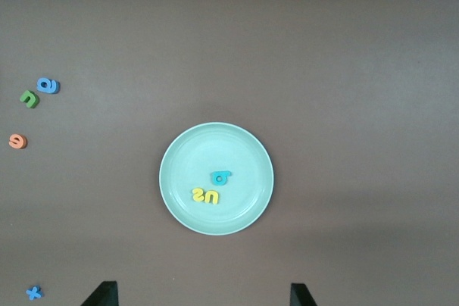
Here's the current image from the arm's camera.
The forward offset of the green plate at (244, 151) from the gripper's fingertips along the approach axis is 363 mm.
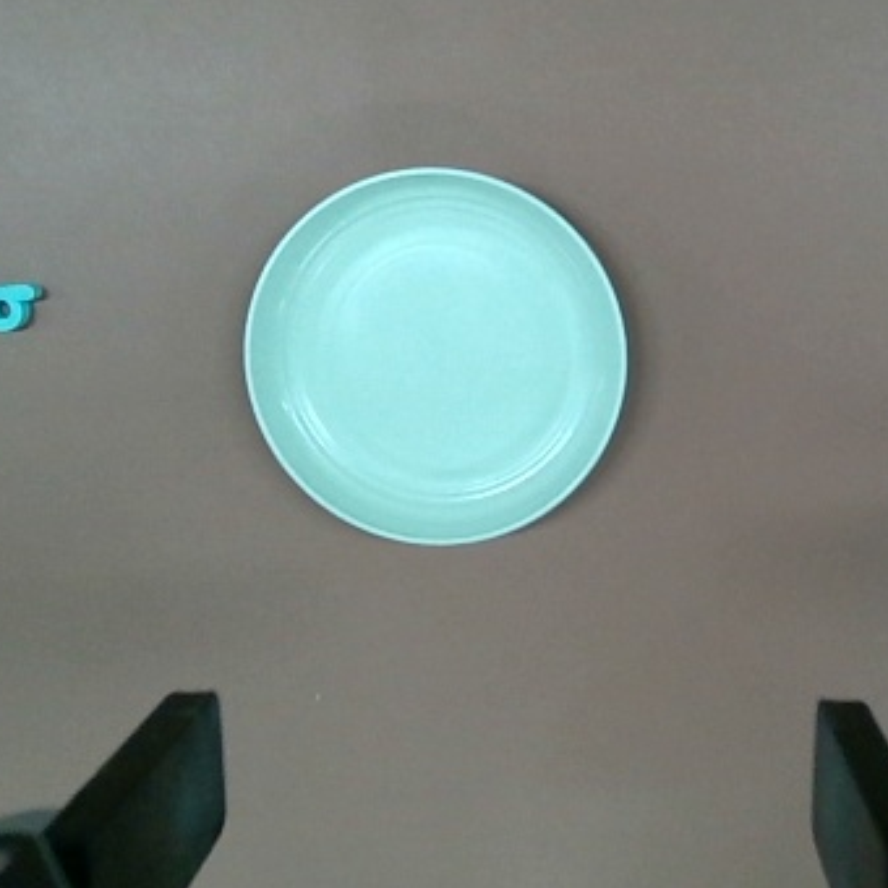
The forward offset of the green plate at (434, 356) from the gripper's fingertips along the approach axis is 385 mm.
